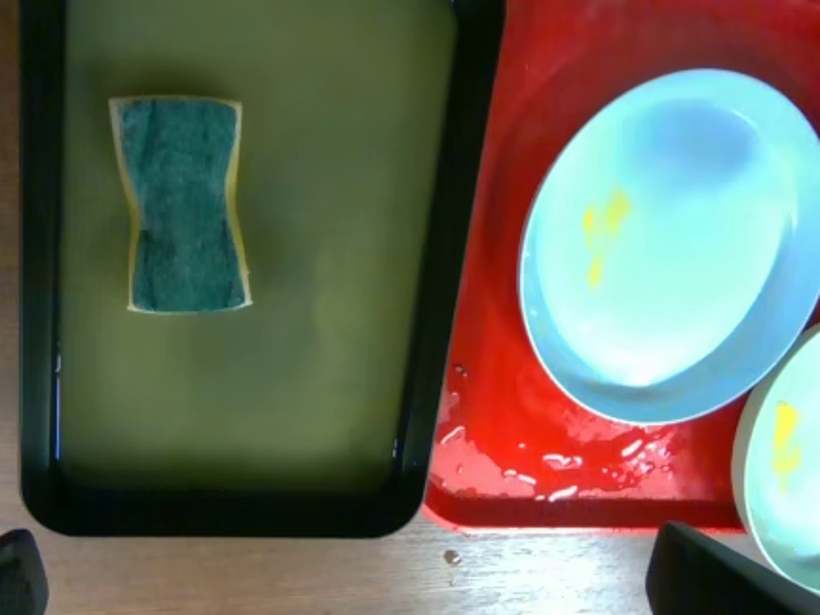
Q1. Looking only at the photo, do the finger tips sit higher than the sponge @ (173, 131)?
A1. Nope.

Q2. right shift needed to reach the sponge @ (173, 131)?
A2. Nope.

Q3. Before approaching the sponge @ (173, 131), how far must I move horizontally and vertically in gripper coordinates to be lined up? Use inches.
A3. Left 2.9 in; up 1.5 in.

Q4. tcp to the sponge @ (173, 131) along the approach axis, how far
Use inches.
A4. 7.7 in.

